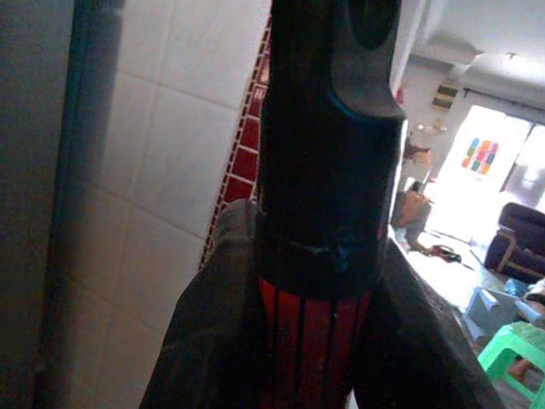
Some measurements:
Query: Identify the one closer to the camera: the point at (345,353) or the point at (228,69).
Result: the point at (345,353)
Query: Identify the one closer to the camera: the point at (136,324) or the point at (146,130).
Result: the point at (146,130)
Query: Identify the one closer to the camera: the point at (105,47) or the point at (251,100).
Result: the point at (251,100)
